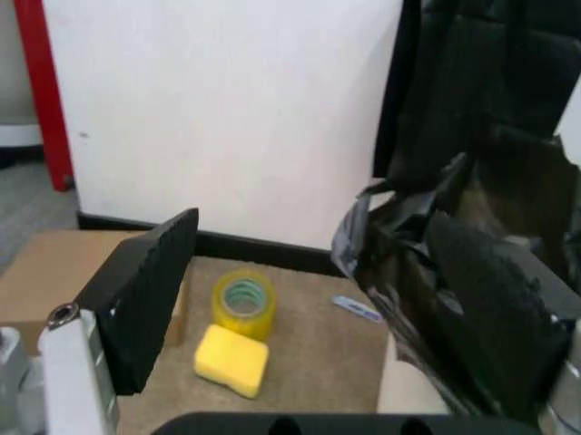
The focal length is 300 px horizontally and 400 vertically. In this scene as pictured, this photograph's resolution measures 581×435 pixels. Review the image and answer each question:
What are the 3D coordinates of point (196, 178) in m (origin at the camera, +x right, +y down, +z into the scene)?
(-0.200, -0.067, 0.628)

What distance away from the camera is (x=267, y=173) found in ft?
2.039

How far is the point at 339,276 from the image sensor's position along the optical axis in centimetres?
70.7

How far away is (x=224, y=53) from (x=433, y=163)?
0.414m

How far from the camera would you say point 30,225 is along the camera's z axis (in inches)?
27.08

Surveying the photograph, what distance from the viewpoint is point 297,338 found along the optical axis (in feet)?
1.882

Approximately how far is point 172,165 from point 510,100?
25.26 inches

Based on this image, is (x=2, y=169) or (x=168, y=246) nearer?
(x=168, y=246)

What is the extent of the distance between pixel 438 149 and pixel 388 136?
0.291ft

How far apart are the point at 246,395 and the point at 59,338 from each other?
1.469 ft

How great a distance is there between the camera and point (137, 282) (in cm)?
8.1

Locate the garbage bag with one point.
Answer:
(426, 227)

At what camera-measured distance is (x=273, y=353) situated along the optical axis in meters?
0.542

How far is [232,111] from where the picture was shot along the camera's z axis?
1.887 ft

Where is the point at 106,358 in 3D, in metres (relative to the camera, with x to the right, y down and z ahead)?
(-0.046, 0.026, 0.073)

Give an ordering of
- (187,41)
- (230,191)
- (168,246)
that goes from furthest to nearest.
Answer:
(230,191) → (187,41) → (168,246)

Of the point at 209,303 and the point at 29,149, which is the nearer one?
the point at 209,303

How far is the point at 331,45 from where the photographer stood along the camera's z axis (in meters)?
0.530
